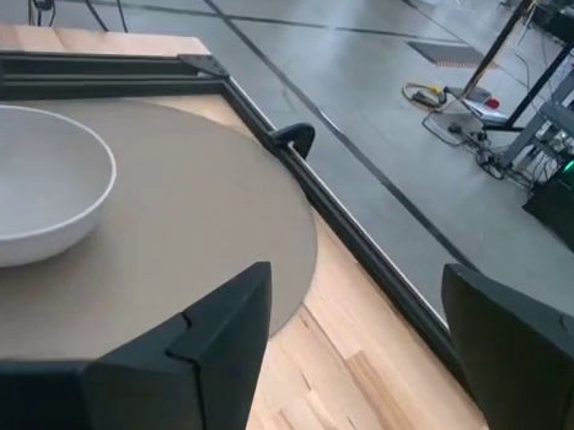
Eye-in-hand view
> Operator check: the white bowl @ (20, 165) left or right of TCP?
left
> The white bowl is how far from the camera? Use metres.
0.369 m, roughly.
